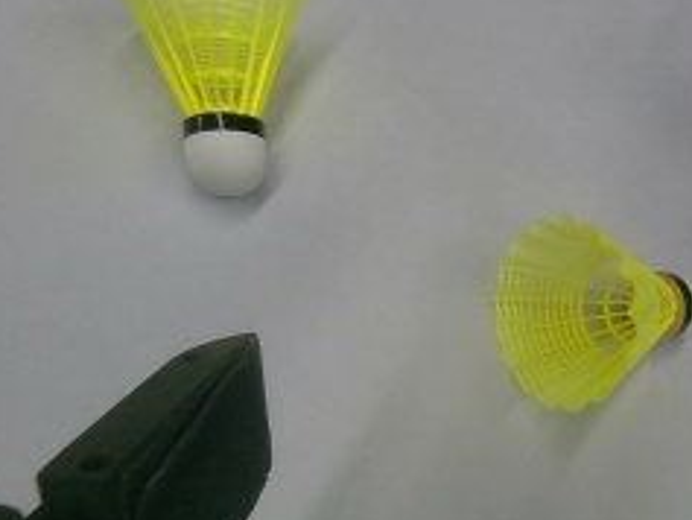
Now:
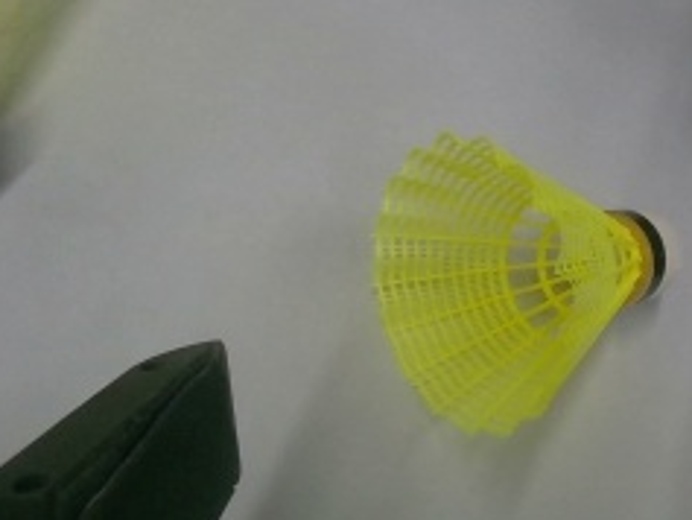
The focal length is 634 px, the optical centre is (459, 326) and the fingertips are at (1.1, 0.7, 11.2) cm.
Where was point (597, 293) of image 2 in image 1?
[645, 329]
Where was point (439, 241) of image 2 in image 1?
[541, 277]
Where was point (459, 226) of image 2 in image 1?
[557, 269]
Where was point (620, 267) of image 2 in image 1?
[663, 313]
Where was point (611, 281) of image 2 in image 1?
[656, 322]
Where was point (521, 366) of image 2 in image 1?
[585, 370]
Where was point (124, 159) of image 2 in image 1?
[337, 189]
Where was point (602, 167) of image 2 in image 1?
[657, 240]
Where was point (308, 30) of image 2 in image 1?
[462, 109]
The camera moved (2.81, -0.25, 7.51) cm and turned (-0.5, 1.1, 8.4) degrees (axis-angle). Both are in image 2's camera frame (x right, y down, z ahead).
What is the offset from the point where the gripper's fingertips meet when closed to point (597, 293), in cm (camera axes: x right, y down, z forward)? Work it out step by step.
Same point in image 1: (645, 329)
Lens distortion: small
Without the rotation = (645, 329) rotated by (0.5, -1.1, -8.4) degrees = (630, 297)
Parallax in x = 630 - 597 = 33 px
Pixels from centre = 630 - 459 = 171 px
Depth = (focal length * move right - pixels from centre * move ahead) / parallax = (634 * 2.81 - 171 * 7.51) / 33 = (1781.54 - 1284.21) / 33 = 497.33 / 33 = 15.1 cm
Right of the camera = (x - centre x) * depth / focal length = (597 - 459) * 15.1 / 634 = 3.3 cm
Down from the camera = (y - centre y) * depth / focal length = (293 - 326) * 15.1 / 634 = -0.8 cm
From the fingertips = (right, down, depth) - fingertips = (3.3, -0.8, 15.1) - (1.1, 0.7, 11.2) = (2.2, -1.5, 3.9) cm
If I closed now, would that point be between the fingertips? no
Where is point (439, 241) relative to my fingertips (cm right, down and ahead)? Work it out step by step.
Same point in image 1: (541, 277)
Lens distortion: small
Without the rotation = (541, 277) rotated by (0.5, -1.1, -8.4) degrees = (520, 261)
Parallax in x = 520 - 439 = 81 px
Pixels from centre = 520 - 459 = 61 px
Depth = (focal length * move right - pixels from centre * move ahead) / parallax = (634 * 2.81 - 61 * 7.51) / 81 = (1781.54 - 458.11) / 81 = 1323.43 / 81 = 16.3 cm
Right of the camera = (x - centre x) * depth / focal length = (439 - 459) * 16.3 / 634 = -0.5 cm
Down from the camera = (y - centre y) * depth / focal length = (241 - 326) * 16.3 / 634 = -2.2 cm
From the fingertips = (right, down, depth) - fingertips = (-0.5, -2.2, 16.3) - (1.1, 0.7, 11.2) = (-1.6, -2.9, 5.1) cm
If I closed now, would that point be between the fingertips? no
